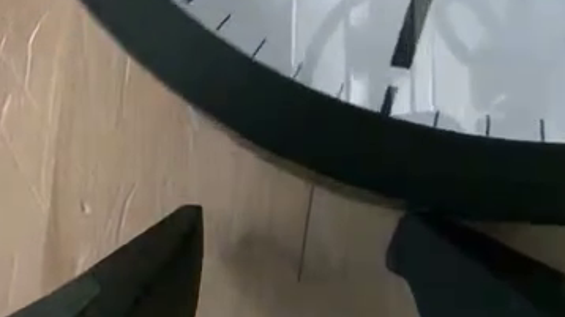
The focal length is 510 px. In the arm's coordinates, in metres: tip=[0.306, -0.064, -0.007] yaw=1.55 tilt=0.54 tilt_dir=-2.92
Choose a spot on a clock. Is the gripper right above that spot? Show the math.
Clock: pixel (407, 52)
Where the gripper would land: (304, 229)
Gap right in the picture ≈ 0.025 m
Gap up in the picture ≈ 0.041 m
Picture right, in the arm's axes = (cos(yaw), sin(yaw)) = (cos(1.55), sin(1.55)) = (0.021, 1.000)
Picture up, in the arm's axes = (-sin(yaw), cos(yaw)) = (-1.000, 0.021)
Move = gap right × picture right + gap up × picture up = 0.025 × (0.021, 1.000) + 0.041 × (-1.000, 0.021) = (-0.040, 0.026) m
Target = tip + move = (0.306, -0.064) + (-0.040, 0.026) = (0.266, -0.038) m
Length of the move = √((-0.040)² + 0.026²) = 0.048 m
Lined up (within 0.02 m)? 0.048 ≥ 0.02, so no
